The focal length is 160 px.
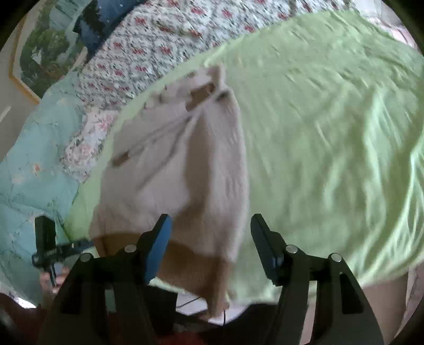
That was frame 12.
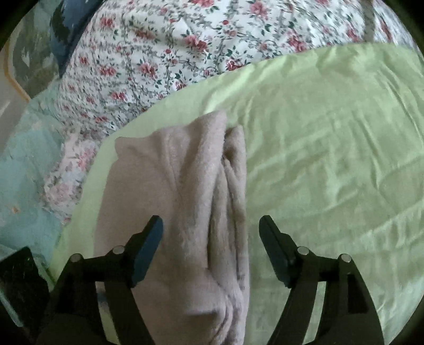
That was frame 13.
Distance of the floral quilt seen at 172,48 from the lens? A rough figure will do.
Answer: Around 10 inches.
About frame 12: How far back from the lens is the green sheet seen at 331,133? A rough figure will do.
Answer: Estimated at 5 inches.
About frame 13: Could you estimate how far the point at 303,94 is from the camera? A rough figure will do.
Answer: Close to 7 inches.
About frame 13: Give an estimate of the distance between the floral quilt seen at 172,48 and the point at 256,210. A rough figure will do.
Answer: Just about 13 inches.
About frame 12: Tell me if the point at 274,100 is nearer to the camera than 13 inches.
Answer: yes
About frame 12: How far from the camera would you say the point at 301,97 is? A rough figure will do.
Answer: Roughly 7 inches from the viewpoint.
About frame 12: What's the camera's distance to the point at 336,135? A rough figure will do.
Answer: Maybe 5 inches.
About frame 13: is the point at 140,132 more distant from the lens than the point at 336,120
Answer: yes
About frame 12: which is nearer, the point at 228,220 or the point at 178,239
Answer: The point at 228,220 is closer to the camera.
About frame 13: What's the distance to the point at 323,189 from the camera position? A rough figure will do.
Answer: Maybe 5 inches.
